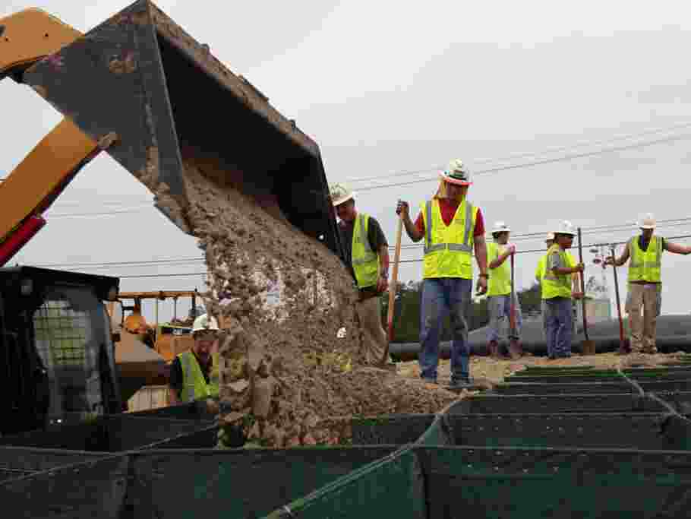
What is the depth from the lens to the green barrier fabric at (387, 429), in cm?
321.1
